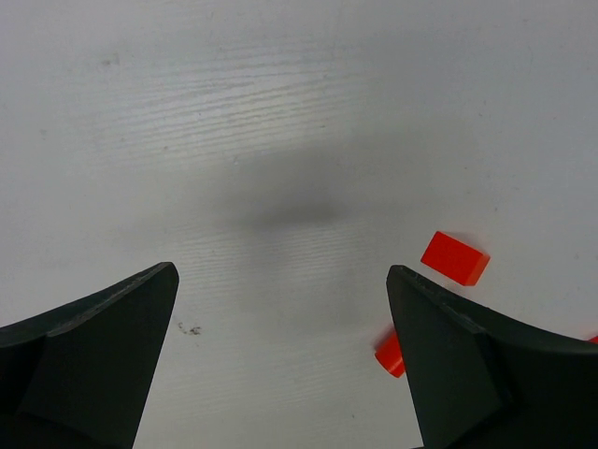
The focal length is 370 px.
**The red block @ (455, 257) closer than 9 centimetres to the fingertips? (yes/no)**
No

